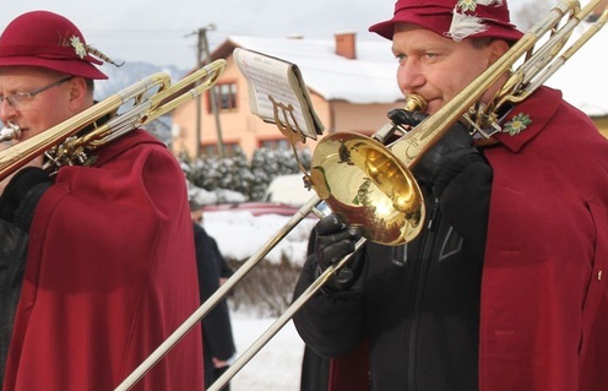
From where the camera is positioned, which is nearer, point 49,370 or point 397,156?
point 397,156

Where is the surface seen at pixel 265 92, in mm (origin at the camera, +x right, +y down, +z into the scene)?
(-89, -238, 2557)

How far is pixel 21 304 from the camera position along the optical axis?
133 inches

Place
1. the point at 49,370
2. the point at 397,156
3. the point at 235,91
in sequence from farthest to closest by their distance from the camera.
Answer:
1. the point at 235,91
2. the point at 49,370
3. the point at 397,156

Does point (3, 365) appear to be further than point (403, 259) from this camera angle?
Yes

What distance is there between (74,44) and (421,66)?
1429mm

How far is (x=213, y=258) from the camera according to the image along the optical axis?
7728 mm

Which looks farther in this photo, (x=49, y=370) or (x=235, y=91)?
(x=235, y=91)

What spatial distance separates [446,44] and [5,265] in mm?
1668

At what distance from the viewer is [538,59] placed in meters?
2.78

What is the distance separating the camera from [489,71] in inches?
100

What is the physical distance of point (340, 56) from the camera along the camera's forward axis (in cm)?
3985

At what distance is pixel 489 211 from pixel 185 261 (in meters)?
1.45

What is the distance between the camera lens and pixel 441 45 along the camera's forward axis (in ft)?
8.81

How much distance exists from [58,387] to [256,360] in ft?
26.9

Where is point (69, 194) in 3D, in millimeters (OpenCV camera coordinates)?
(-715, -4, 3365)

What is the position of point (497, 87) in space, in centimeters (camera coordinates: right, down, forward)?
(47, -26, 271)

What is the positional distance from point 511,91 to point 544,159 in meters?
0.22

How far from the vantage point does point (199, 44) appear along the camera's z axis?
38.5m

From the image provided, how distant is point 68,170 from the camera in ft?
11.2

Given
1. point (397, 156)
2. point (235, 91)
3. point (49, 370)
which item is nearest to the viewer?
point (397, 156)

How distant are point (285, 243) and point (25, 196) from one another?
34.6ft

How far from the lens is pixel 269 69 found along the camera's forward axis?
2.47 m
